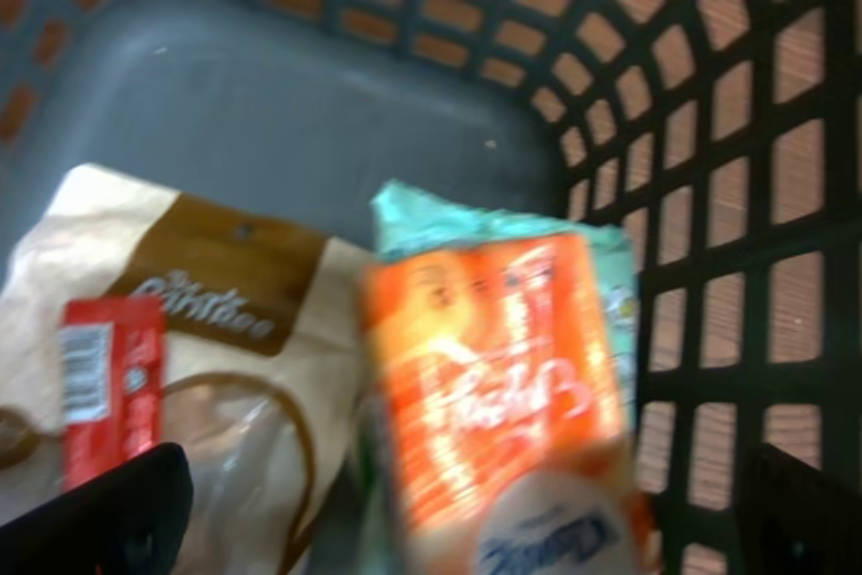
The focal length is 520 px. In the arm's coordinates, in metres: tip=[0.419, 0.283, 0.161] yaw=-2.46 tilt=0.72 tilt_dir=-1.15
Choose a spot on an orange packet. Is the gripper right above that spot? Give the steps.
Orange packet: at (522, 502)
Where the gripper would land: (442, 468)
Gap right in the picture ≈ 0.016 m
Gap up in the picture ≈ -0.007 m
Picture right, in the arm's axes = (cos(yaw), sin(yaw)) = (cos(-2.46), sin(-2.46)) = (-0.777, -0.630)
Picture up, in the arm's axes = (-sin(yaw), cos(yaw)) = (0.630, -0.777)
Move = gap right · picture right + gap up · picture up = 0.016 · (-0.777, -0.630) + (-0.007) · (0.630, -0.777) = (-0.017, -0.005) m
Target = tip + move = (0.419, 0.283) + (-0.017, -0.005) = (0.402, 0.278) m
Distance to move = √((-0.017)² + (-0.005)²) = 0.018 m
Lined up (within 0.02 m)? 0.018 < 0.02, so yes
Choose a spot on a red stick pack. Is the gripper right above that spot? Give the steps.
Red stick pack: at (110, 334)
Where the gripper would land: (442, 468)
Gap right in the picture ≈ -0.099 m
Gap up in the picture ≈ 0.035 m
Picture right, in the arm's axes = (cos(yaw), sin(yaw)) = (cos(-2.46), sin(-2.46)) = (-0.777, -0.630)
Picture up, in the arm's axes = (-sin(yaw), cos(yaw)) = (0.630, -0.777)
Move = gap right · picture right + gap up · picture up = -0.099 · (-0.777, -0.630) + 0.035 · (0.630, -0.777) = (0.099, 0.035) m
Target = tip + move = (0.419, 0.283) + (0.099, 0.035) = (0.518, 0.318) m
Distance to move = √(0.099² + 0.035²) = 0.105 m
Lined up (within 0.02 m)? 0.105 ≥ 0.02, so no
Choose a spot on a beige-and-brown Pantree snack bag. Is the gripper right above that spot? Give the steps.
Beige-and-brown Pantree snack bag: at (253, 278)
Where the gripper would land: (442, 468)
Gap right in the picture ≈ -0.057 m
Gap up in the picture ≈ 0.063 m
Picture right, in the arm's axes = (cos(yaw), sin(yaw)) = (cos(-2.46), sin(-2.46)) = (-0.777, -0.630)
Picture up, in the arm's axes = (-sin(yaw), cos(yaw)) = (0.630, -0.777)
Move = gap right · picture right + gap up · picture up = -0.057 · (-0.777, -0.630) + 0.063 · (0.630, -0.777) = (0.084, -0.013) m
Target = tip + move = (0.419, 0.283) + (0.084, -0.013) = (0.503, 0.270) m
Distance to move = √(0.084² + (-0.013)²) = 0.085 m
Lined up (within 0.02 m)? 0.085 ≥ 0.02, so no
